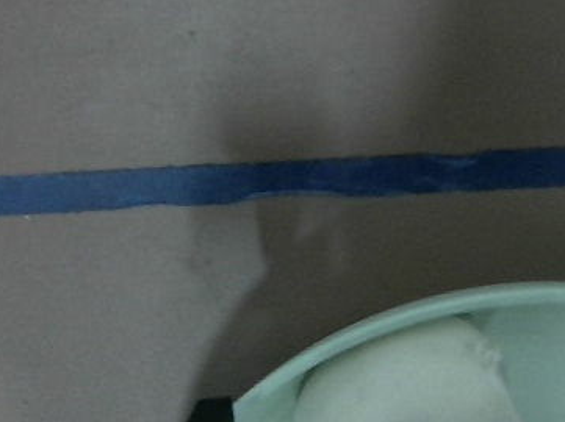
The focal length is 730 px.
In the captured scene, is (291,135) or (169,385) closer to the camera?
(291,135)

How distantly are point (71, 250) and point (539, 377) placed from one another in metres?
0.12

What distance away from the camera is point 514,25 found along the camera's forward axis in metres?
0.15

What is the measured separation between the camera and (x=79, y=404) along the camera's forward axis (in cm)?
20.1

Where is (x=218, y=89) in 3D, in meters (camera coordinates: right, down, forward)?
(-0.014, -0.027, 0.163)

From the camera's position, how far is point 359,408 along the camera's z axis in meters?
0.16

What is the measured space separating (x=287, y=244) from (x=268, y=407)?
39 mm

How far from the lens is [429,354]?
0.16 m

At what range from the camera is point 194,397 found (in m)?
0.20

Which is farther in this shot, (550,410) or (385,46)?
(550,410)

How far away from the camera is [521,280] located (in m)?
0.17

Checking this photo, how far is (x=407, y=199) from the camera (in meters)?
0.17

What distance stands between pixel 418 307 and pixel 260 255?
4.0cm

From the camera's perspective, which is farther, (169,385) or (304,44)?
(169,385)

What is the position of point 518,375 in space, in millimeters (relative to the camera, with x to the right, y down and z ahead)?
(58, 41, 177)

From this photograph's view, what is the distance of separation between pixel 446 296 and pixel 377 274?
1.8 centimetres

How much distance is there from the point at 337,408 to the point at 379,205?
0.05 meters

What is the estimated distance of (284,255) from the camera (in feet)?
0.58

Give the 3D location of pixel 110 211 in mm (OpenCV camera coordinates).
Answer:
(-40, 0, 178)

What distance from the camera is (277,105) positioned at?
164 millimetres
